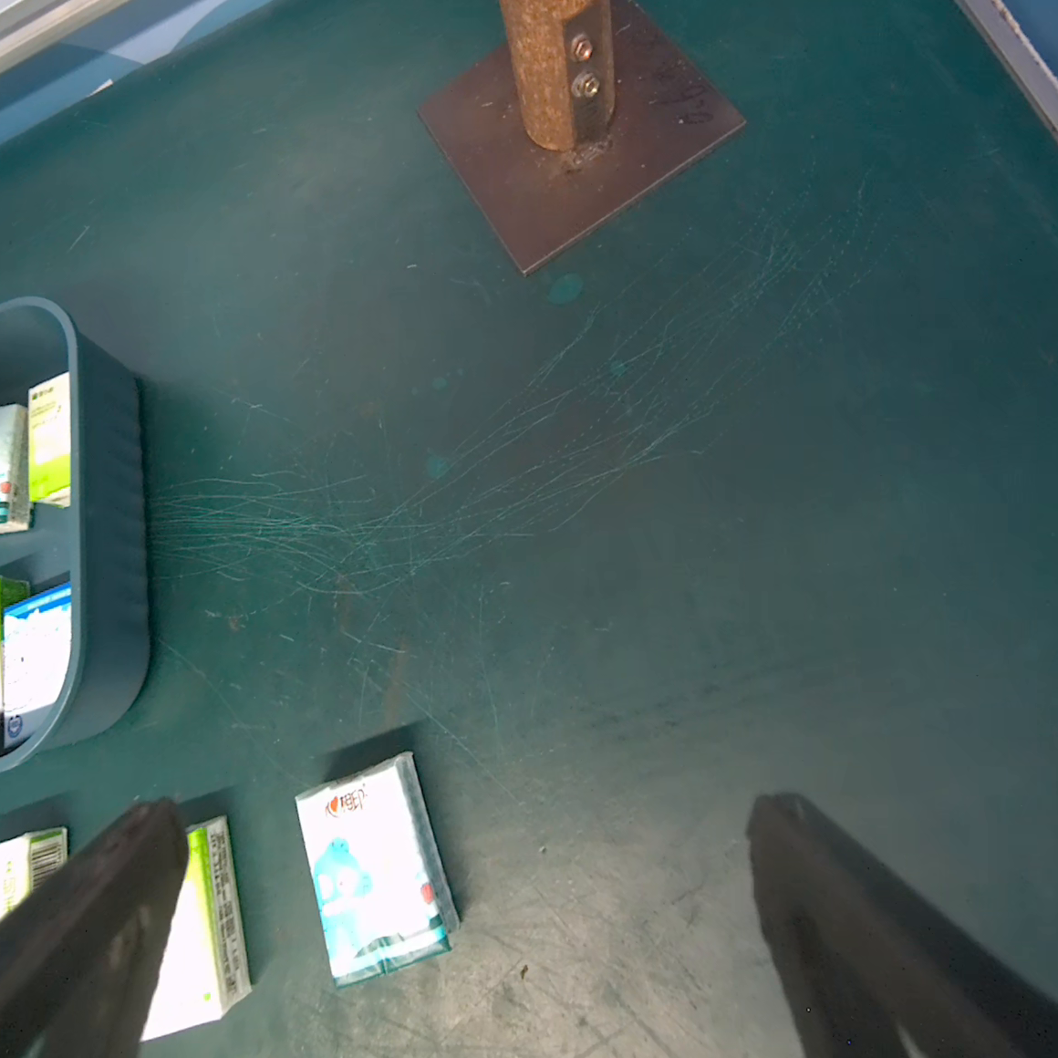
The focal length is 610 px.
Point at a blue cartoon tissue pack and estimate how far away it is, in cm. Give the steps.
Location: (389, 918)
Endpoints: (315, 885), (437, 852)
Size in pixels = √((437 − 315)² + (885 − 852)²) = 126 px
Actual size ≈ 5.7 cm
Depth = focal length × actual size / size in pixels = 610 × 5.7 / 126 = 27.6 cm
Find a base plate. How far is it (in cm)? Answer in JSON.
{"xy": [547, 196], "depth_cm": 36.8}
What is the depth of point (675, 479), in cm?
30.9
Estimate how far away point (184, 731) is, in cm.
34.2
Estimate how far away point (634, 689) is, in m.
0.289
